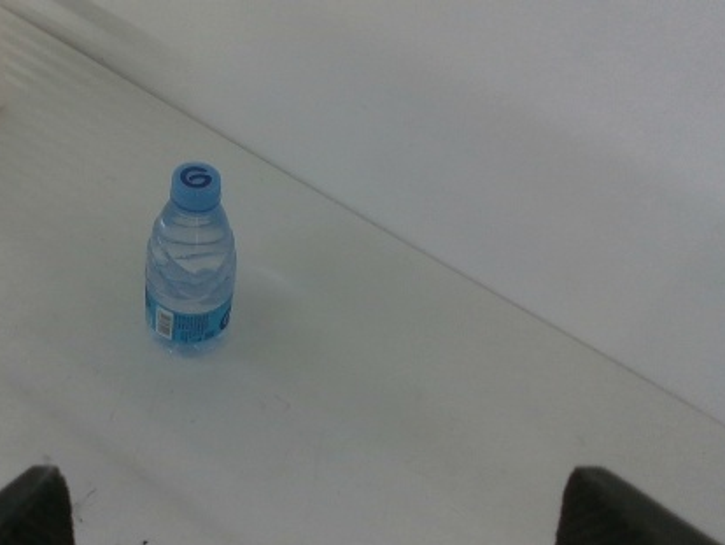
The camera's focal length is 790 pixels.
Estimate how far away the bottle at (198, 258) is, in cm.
54.8
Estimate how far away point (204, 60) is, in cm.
74.3
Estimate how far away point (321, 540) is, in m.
0.547
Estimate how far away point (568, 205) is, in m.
0.602
